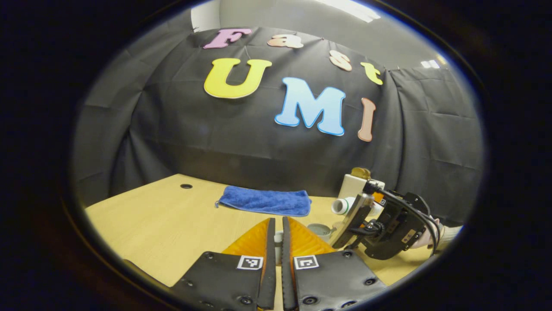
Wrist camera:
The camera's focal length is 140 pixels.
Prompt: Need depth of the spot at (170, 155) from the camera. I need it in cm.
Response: The camera is 56.8 centimetres from the spot at (170, 155).

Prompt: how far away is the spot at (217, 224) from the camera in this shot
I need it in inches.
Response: The depth is 12.1 inches.

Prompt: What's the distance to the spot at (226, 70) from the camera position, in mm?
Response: About 554 millimetres.

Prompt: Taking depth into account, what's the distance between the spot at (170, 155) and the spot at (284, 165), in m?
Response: Roughly 0.609 metres.

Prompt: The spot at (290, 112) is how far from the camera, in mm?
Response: Maybe 667 millimetres.

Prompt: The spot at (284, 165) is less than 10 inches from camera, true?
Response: No.

